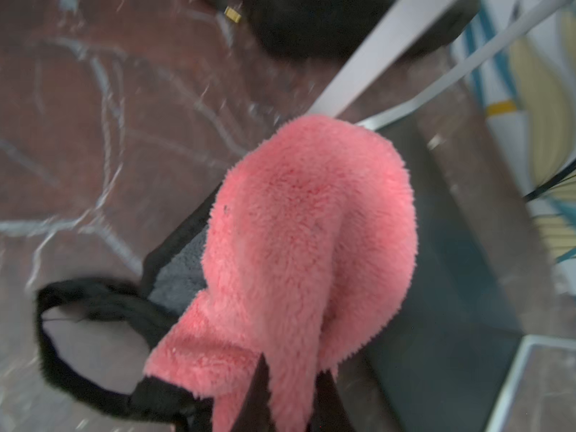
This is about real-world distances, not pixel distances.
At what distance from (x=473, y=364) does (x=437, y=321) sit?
0.063 meters

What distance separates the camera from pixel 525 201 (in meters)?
0.378

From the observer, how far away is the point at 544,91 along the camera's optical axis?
1.100 feet

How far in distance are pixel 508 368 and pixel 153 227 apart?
1.265ft

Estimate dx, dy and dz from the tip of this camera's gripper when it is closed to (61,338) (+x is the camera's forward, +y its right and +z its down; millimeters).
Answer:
(27, -115, 8)

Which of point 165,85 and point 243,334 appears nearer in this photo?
point 243,334

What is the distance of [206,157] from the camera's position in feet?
0.573

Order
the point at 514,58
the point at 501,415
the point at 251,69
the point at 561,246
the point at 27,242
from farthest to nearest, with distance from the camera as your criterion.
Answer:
1. the point at 561,246
2. the point at 514,58
3. the point at 501,415
4. the point at 251,69
5. the point at 27,242

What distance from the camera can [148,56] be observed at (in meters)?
0.171

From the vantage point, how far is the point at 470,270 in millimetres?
281

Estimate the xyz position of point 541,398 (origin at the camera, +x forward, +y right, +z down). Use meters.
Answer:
(0.289, 0.303, 0.203)

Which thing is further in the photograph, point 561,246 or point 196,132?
point 561,246

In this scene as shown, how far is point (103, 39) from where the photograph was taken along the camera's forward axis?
6.32 inches

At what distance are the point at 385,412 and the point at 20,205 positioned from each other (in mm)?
269

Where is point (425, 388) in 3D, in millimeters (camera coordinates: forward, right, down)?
(216, 122, 143)

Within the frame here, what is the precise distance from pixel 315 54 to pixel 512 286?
0.360 metres

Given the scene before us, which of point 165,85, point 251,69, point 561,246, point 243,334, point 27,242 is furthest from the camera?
point 561,246

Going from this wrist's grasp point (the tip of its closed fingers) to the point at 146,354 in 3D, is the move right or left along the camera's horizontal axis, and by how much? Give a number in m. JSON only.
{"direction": "left", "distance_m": 0.080}

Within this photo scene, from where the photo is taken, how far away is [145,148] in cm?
15.9

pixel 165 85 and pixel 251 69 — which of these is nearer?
pixel 165 85

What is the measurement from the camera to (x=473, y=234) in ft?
0.977

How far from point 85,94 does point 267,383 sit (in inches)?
7.26

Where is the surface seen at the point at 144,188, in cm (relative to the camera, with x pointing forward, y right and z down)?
(15.4, -9.1, -1.6)

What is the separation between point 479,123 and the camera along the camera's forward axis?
1.205 ft

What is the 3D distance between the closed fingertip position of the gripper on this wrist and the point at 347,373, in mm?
28

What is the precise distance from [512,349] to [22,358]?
430 mm

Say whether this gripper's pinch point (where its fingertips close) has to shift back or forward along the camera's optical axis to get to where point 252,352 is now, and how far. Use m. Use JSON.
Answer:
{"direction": "back", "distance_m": 0.019}
